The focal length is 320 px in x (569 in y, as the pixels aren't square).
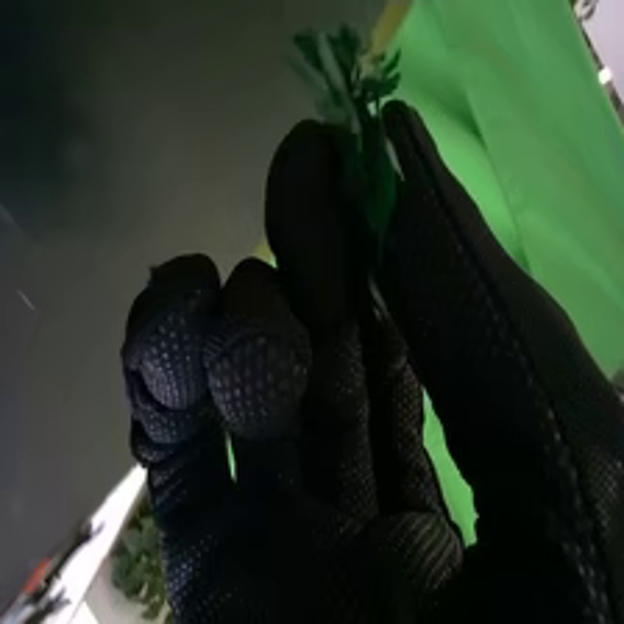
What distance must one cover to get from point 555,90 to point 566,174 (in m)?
0.173

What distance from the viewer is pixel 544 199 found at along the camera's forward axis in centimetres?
115.0

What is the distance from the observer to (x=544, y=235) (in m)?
1.167

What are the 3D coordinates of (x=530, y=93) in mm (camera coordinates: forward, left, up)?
(1121, -775, 438)

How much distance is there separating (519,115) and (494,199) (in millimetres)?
181

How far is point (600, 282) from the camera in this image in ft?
3.799

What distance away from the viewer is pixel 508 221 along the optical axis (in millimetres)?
1185

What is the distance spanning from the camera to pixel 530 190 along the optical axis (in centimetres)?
115.6

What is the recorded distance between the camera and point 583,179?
112.2 cm

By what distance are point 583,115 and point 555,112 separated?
91 millimetres

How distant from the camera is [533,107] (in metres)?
1.122

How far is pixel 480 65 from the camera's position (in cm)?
114.0

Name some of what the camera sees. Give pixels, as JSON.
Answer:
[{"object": "leafy green sprig", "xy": [338, 73]}]

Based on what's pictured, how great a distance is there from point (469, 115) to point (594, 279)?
0.578m

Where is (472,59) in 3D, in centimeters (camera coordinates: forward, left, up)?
(114.3, -57.5, 51.5)
